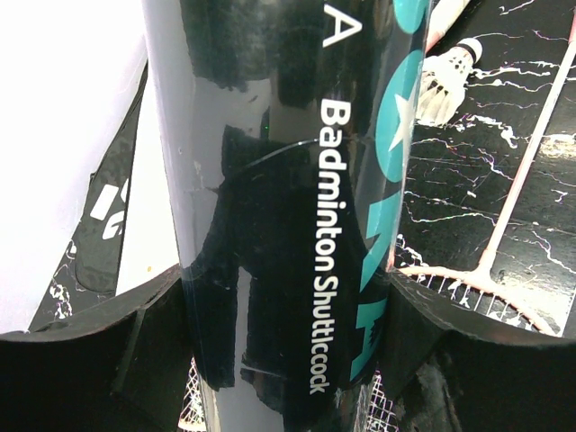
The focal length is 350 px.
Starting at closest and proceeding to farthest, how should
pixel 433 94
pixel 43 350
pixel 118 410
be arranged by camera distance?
pixel 43 350 → pixel 118 410 → pixel 433 94

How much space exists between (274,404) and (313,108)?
81mm

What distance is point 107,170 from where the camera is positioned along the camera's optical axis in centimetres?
61.4

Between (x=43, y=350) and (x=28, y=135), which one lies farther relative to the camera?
(x=28, y=135)

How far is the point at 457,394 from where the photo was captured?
70mm

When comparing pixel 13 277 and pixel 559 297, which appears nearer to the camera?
pixel 559 297

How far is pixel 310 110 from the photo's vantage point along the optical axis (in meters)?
0.074

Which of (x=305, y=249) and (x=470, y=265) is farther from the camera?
(x=470, y=265)

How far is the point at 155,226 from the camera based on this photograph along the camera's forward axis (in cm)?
48.1

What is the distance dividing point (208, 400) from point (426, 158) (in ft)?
1.006

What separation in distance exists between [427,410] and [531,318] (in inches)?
9.16

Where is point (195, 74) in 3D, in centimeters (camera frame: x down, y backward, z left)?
(-3.1, -7.5, 2.0)

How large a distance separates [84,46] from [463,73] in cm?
58.1

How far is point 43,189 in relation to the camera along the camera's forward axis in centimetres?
58.5

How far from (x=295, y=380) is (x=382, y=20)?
91mm

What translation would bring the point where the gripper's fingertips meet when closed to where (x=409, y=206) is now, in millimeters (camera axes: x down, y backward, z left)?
(-32, -191, -119)

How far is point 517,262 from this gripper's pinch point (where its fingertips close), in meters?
0.229

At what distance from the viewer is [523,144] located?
30.5cm

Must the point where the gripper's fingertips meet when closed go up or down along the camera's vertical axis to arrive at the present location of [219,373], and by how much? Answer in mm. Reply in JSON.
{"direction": "down", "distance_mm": 26}

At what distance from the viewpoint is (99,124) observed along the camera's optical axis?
0.629 metres

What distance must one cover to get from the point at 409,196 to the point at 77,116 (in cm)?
56.4

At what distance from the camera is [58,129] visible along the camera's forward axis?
0.576 m

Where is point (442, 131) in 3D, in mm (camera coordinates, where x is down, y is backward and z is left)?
(-86, -345, -151)

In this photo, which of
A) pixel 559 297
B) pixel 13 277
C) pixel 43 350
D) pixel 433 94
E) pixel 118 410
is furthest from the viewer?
pixel 13 277

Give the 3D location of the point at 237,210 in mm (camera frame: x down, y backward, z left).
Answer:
(-2, -83, 12)

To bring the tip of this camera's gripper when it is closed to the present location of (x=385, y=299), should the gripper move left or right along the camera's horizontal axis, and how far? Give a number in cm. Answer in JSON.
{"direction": "right", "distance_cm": 3.2}

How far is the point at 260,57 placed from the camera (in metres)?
0.070
